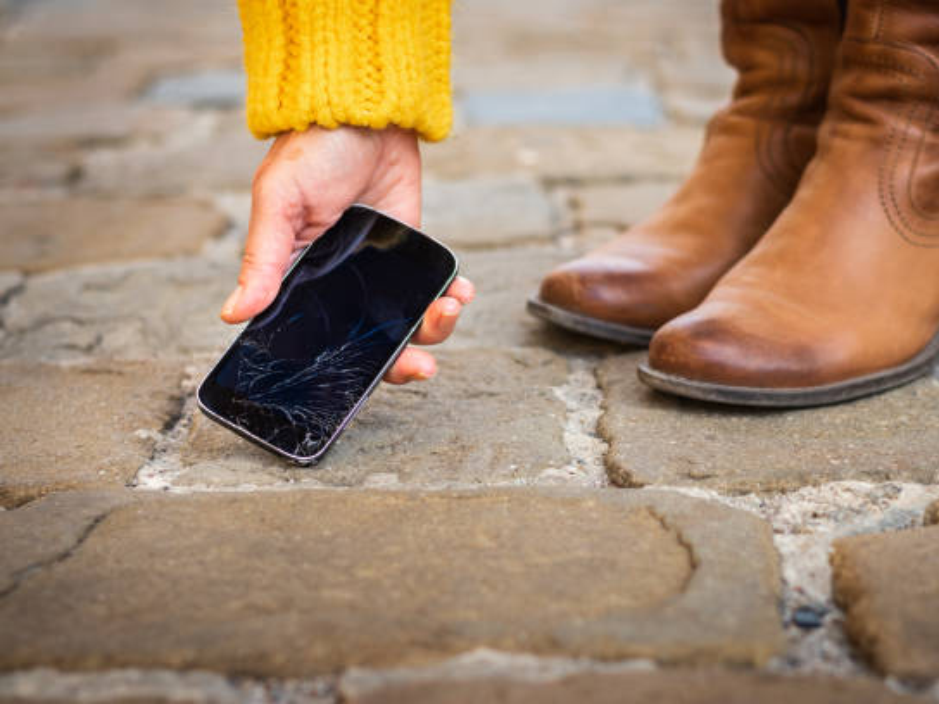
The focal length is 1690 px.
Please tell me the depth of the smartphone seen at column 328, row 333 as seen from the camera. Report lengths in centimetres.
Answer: 83.2 cm.
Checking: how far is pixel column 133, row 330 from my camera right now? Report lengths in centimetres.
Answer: 102.1 cm.
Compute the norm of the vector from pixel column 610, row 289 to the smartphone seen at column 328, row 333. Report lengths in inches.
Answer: 7.7 in.
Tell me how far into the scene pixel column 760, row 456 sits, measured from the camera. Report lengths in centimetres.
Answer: 82.3 cm.
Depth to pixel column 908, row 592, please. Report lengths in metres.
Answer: 0.698 m.
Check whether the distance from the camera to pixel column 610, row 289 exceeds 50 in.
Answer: Nope.
